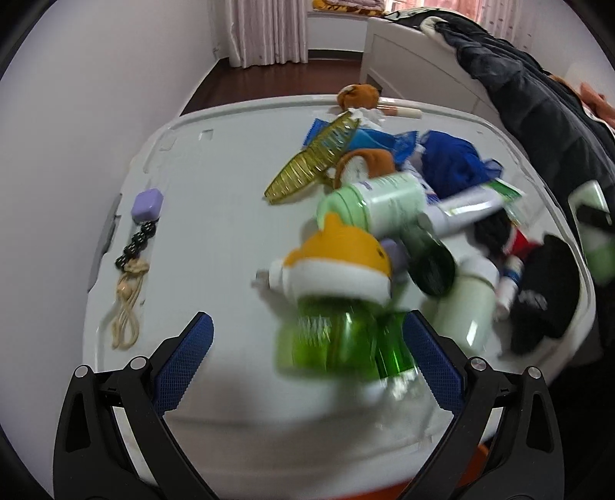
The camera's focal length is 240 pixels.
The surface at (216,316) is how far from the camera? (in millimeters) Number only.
156
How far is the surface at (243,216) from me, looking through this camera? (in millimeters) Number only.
200
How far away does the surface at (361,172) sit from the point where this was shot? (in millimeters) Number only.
194
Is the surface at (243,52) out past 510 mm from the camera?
yes
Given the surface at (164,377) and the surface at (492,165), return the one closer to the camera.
surface at (164,377)
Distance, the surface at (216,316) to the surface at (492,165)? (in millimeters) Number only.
298
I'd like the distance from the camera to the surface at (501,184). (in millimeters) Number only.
162
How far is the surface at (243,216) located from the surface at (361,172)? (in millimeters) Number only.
109
